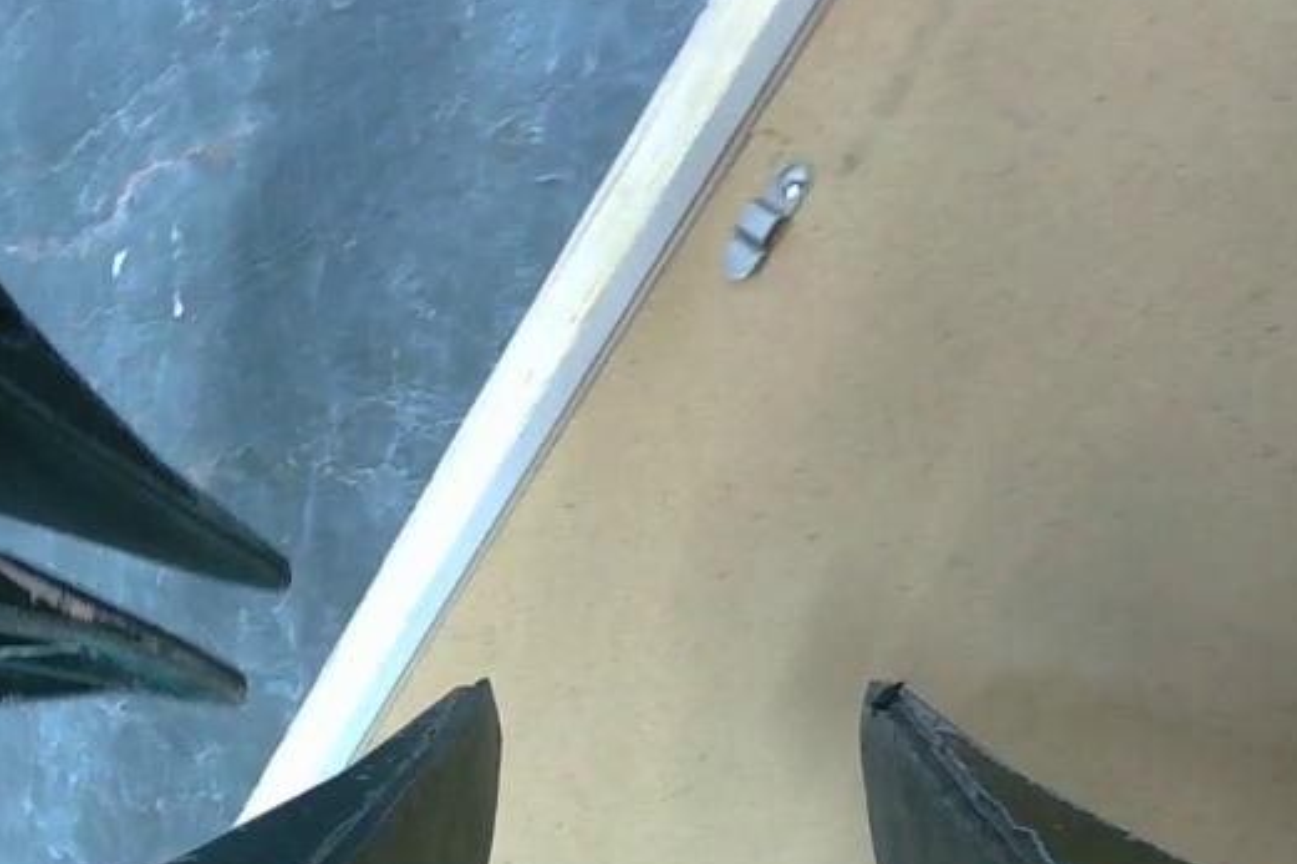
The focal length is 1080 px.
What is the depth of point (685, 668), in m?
0.198
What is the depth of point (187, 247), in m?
0.337
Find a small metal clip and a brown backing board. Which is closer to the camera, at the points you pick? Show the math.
Small metal clip: at (763, 220), depth ≈ 18.9 cm
Brown backing board: at (1196, 432), depth ≈ 15.1 cm
Comparison: 15.1 < 18.9
Answer: brown backing board
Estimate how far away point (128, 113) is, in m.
0.364
